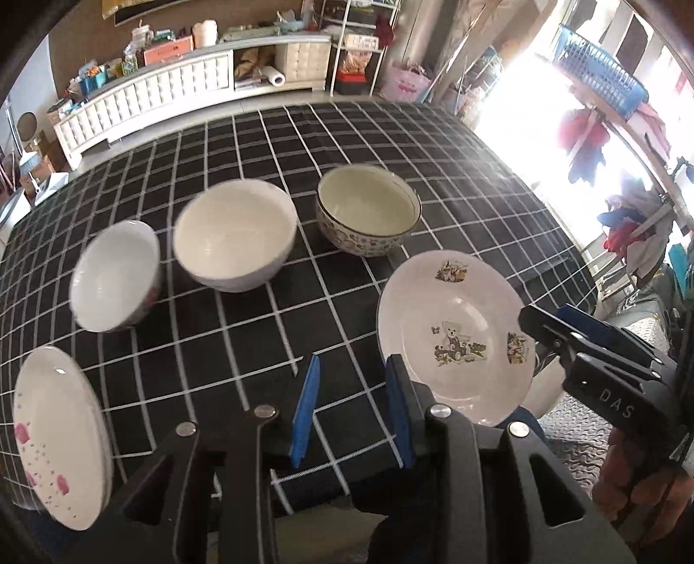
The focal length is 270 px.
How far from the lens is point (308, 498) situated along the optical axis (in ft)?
0.527

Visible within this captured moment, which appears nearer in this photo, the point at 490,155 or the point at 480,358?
the point at 480,358

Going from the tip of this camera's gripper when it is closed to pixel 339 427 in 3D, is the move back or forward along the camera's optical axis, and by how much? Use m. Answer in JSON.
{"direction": "forward", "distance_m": 0.064}

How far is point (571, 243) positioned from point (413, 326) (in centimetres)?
42.7

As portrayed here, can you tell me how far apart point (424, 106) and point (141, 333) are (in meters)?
0.700

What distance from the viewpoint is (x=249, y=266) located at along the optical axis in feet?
0.770

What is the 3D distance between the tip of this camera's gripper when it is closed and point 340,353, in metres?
0.096

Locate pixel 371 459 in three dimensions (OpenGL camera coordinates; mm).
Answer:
(17, -137, -184)

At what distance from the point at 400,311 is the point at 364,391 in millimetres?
76

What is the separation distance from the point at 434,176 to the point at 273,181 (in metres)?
0.240

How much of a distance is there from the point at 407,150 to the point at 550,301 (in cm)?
32.4

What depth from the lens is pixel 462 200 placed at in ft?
1.167

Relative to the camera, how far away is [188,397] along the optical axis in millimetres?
180

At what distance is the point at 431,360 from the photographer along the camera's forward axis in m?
0.227

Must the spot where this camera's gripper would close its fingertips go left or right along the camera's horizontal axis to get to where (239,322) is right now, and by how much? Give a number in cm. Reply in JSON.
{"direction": "left", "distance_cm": 9.8}

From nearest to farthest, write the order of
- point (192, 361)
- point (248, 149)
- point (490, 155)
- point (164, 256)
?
point (192, 361) → point (164, 256) → point (248, 149) → point (490, 155)

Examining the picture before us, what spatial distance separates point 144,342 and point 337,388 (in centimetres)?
18.5

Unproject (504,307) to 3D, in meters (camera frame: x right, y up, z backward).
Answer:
(0.164, -0.018, -0.251)

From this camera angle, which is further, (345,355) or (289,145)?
(289,145)

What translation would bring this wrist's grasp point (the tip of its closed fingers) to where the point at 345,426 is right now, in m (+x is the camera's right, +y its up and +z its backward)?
(-0.004, -0.076, -0.065)

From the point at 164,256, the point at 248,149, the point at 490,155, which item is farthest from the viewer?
the point at 490,155

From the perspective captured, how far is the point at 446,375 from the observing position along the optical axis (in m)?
0.222

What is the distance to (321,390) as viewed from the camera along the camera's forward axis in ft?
0.678

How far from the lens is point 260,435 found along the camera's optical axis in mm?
65

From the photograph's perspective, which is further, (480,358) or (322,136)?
(322,136)

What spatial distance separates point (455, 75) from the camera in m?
1.333

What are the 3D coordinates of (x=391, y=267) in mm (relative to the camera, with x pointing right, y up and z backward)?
(42, 23, -275)
